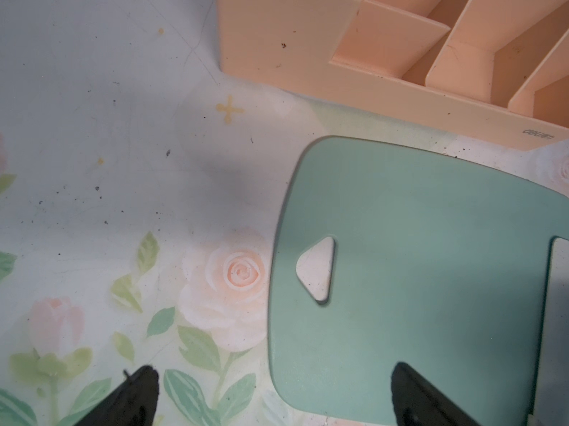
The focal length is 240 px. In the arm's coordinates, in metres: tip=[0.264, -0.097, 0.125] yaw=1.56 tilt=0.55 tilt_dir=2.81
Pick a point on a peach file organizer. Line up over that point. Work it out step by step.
Peach file organizer: at (505, 72)
Going straight down, the gripper lands at: (251, 290)
Gap right in the picture ≈ 0.220 m
Gap up in the picture ≈ 0.180 m
Picture right, in the arm's axes = (cos(yaw), sin(yaw)) = (cos(1.56), sin(1.56)) = (0.011, 1.000)
Picture up, in the arm's axes = (-sin(yaw), cos(yaw)) = (-1.000, 0.011)
Move = gap right × picture right + gap up × picture up = 0.220 × (0.011, 1.000) + 0.180 × (-1.000, 0.011) = (-0.178, 0.222) m
Goal = tip + move = (0.264, -0.097) + (-0.178, 0.222) = (0.086, 0.125) m
Distance to move = √((-0.178)² + 0.222²) = 0.285 m
Lined up to begin with (within 0.02 m)? 0.285 ≥ 0.02, so no
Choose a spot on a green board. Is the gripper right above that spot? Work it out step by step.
Green board: at (443, 229)
Going straight down, the gripper lands at: (251, 290)
Gap right in the picture ≈ 0.190 m
Gap up in the picture ≈ 0.050 m
Picture right, in the arm's axes = (cos(yaw), sin(yaw)) = (cos(1.56), sin(1.56)) = (0.011, 1.000)
Picture up, in the arm's axes = (-sin(yaw), cos(yaw)) = (-1.000, 0.011)
Move = gap right × picture right + gap up × picture up = 0.190 × (0.011, 1.000) + 0.050 × (-1.000, 0.011) = (-0.048, 0.191) m
Goal = tip + move = (0.264, -0.097) + (-0.048, 0.191) = (0.216, 0.094) m
Distance to move = √((-0.048)² + 0.191²) = 0.197 m
Lined up (within 0.02 m)? 0.197 ≥ 0.02, so no
